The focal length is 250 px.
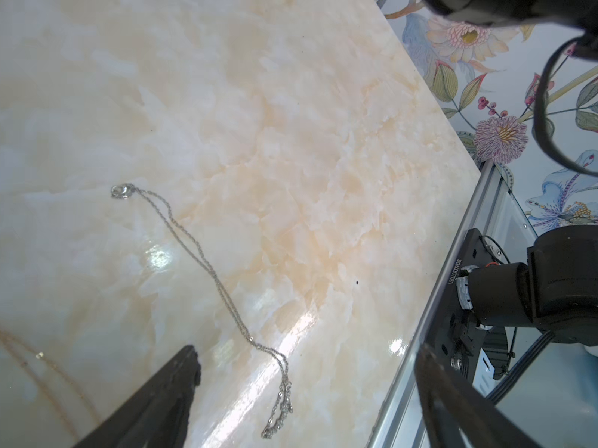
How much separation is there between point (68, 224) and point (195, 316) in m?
0.083

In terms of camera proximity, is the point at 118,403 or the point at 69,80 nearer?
the point at 118,403

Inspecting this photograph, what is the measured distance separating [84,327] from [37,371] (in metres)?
0.022

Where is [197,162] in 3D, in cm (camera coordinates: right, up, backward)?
(-7.3, 4.2, -18.4)

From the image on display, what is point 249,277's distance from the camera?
0.598 feet

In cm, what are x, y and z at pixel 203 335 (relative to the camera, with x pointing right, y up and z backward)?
(-5.8, -6.4, -15.9)

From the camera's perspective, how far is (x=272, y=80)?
24.2 cm

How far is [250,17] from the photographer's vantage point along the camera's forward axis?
249 mm

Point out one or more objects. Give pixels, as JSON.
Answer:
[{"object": "thin silver necklace", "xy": [197, 254]}]

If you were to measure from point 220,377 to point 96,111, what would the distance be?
6.81 inches

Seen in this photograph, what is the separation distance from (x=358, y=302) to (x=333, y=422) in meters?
0.085

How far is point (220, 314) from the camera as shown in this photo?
0.167 metres

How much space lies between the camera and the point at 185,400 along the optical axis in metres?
0.089

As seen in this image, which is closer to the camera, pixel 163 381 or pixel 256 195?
pixel 163 381

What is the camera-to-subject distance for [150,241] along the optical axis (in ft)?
0.517

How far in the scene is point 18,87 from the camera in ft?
0.472

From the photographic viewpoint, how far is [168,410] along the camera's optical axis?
0.259 feet

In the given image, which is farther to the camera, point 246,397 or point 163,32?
point 163,32
